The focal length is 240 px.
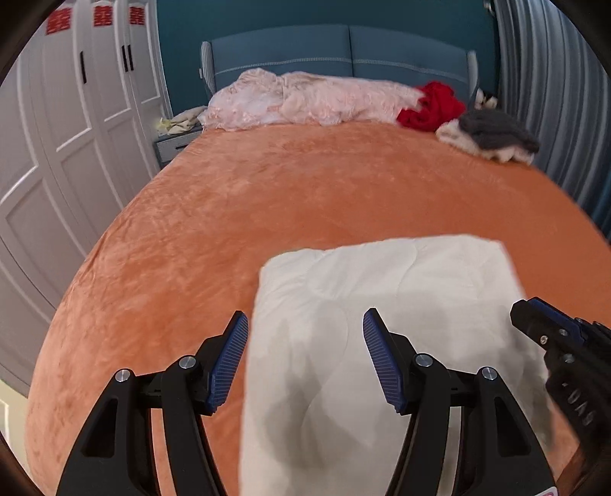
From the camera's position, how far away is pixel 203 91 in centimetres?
131.1

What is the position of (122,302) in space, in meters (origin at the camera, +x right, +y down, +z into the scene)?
(-0.308, 0.078, 0.305)

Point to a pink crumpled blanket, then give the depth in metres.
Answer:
[305,99], 0.945 metres

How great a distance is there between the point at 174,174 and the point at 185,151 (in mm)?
257

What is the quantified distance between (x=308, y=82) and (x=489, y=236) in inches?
44.06

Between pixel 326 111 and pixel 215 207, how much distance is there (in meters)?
0.770

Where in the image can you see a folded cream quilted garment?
(385, 305)

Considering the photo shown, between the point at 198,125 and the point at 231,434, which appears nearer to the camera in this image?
the point at 231,434

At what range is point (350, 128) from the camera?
0.876m

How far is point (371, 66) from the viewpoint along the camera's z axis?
3.601ft

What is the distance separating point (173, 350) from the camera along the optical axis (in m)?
0.256

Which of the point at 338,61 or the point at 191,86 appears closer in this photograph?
the point at 338,61

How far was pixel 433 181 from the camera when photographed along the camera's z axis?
1.731 ft

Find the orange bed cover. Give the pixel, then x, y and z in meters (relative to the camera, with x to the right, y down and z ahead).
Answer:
[290, 191], at (-0.034, -0.144, 0.511)

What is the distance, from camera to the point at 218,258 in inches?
14.59

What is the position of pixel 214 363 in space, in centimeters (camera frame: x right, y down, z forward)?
(-3.3, 3.8, 7.4)

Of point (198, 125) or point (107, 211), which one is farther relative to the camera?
point (198, 125)

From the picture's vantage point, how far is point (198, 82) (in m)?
1.264

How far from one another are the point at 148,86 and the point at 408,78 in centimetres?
179.6

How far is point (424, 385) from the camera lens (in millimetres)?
62

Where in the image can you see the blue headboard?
(343,46)

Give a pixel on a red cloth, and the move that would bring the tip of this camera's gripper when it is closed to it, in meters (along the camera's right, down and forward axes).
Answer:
(431,105), offset (0.634, -0.796, 0.760)
